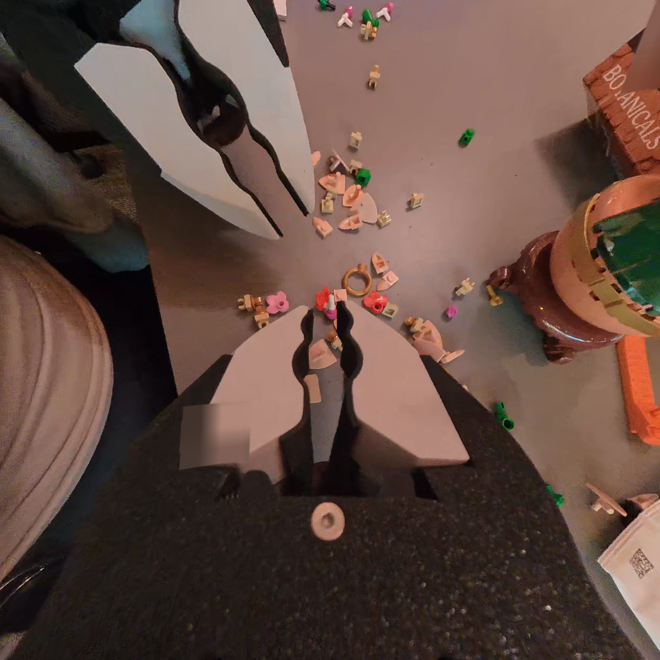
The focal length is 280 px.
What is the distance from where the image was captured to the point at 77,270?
255 mm

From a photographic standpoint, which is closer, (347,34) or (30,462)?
(30,462)

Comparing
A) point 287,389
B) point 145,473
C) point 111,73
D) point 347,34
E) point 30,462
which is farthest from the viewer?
point 347,34

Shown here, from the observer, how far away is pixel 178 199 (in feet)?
0.592

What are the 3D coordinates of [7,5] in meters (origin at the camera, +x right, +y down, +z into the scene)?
(-0.108, -0.108, 0.093)

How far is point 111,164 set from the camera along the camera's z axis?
962mm

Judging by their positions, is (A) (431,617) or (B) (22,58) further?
(B) (22,58)

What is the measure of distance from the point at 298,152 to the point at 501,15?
12.62 inches

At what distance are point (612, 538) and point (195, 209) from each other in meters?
0.320

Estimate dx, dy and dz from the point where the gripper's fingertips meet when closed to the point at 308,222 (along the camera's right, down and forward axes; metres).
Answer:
(-0.013, -0.062, 0.045)

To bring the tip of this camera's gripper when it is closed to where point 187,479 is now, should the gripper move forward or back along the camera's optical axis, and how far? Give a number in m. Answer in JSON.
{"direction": "back", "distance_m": 0.084}

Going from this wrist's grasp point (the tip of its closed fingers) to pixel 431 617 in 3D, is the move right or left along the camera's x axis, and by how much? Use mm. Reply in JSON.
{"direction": "right", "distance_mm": 16}

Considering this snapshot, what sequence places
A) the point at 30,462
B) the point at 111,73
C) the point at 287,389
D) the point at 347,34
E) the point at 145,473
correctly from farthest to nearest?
the point at 347,34 > the point at 30,462 > the point at 111,73 > the point at 287,389 > the point at 145,473

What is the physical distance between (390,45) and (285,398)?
317 mm

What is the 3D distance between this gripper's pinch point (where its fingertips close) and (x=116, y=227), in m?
0.226

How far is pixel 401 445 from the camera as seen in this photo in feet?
0.217

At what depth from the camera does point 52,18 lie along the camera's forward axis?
0.312 feet

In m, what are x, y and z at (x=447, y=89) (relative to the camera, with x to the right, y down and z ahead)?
(0.099, -0.204, 0.235)

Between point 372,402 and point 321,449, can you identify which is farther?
point 321,449

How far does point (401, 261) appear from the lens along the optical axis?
189 mm

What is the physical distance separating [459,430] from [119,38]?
0.616ft

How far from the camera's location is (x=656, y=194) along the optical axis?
0.131 metres

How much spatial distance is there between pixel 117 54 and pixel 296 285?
0.388ft

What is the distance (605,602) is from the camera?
151 mm

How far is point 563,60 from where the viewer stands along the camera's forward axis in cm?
26.2

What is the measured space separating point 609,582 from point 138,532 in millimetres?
240

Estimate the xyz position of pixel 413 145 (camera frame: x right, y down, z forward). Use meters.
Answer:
(0.065, -0.143, 0.215)
